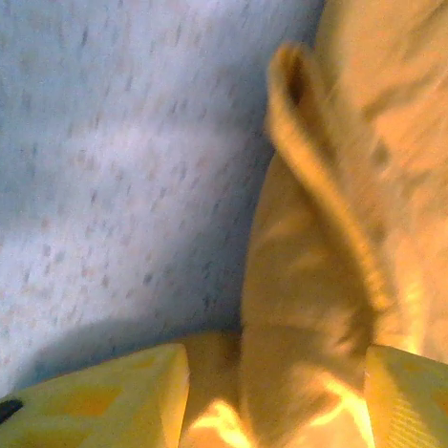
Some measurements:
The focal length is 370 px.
the yellow cloth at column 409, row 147 lateral position vs fingertips: 75 millimetres to the right
wrist cam up-down from the gripper's centerline to the yellow cloth: 18 millimetres up
